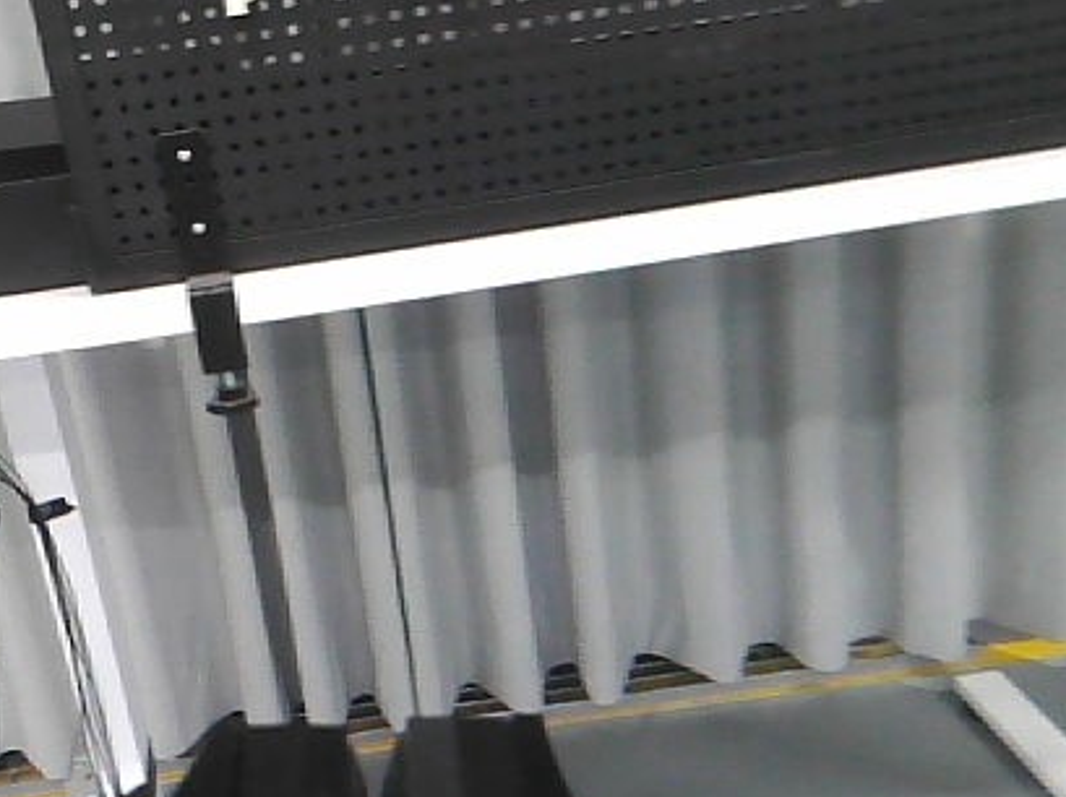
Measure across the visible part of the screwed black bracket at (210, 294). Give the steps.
Real size ≈ 17.8 cm
Edges: (178, 130), (234, 409)
Size in the image = √((234 − 178)² + (409 − 130)²) = 285 px
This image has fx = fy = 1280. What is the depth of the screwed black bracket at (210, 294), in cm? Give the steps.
Depth = focal length × real size ÷ size in the image = 1280 × 17.8 ÷ 285 = 79.9 cm
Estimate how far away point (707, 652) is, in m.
1.761
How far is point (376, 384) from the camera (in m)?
1.563
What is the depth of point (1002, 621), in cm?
181.7
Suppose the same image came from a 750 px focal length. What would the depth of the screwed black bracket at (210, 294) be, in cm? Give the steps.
Depth = focal length × real size ÷ size in the image = 750 × 17.8 ÷ 285 = 46.8 cm
